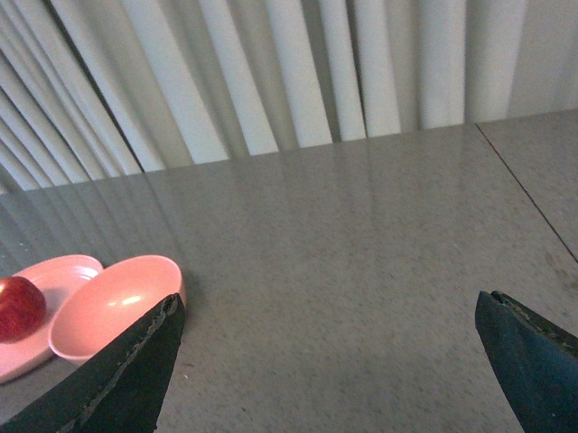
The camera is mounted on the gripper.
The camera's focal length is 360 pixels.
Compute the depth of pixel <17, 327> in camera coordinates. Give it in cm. 41 cm.
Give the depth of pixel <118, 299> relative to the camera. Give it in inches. 16 in.
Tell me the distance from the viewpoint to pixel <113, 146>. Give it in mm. 747 mm.
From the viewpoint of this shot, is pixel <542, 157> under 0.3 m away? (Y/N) N.
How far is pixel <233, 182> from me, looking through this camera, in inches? 25 in.
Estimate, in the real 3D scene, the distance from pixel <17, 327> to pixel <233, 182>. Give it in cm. 37 cm.
